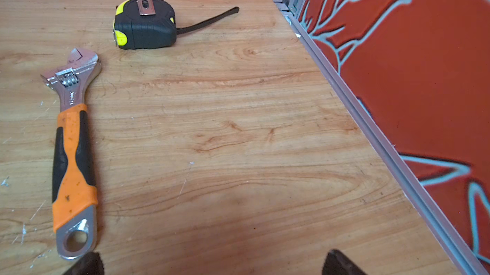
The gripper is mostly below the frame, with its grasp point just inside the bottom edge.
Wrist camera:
Query: Work out how far left or right the handle at (73, 184) is from the claw. Give it in mm. No need to be exact.
Result: 106 millimeters left
Query: Work out how far left or right the orange-handled wrench at (68, 80) is from the claw. Give it in mm. No need to be exact.
Result: 149 millimeters left
Query: Going 180 millimeters along the direction the fingers point: short of the handle at (73, 184) still? True or false?
Result: False
Query: up or down in the cam view to aim at the orange-handled wrench at (68, 80)
Result: Up
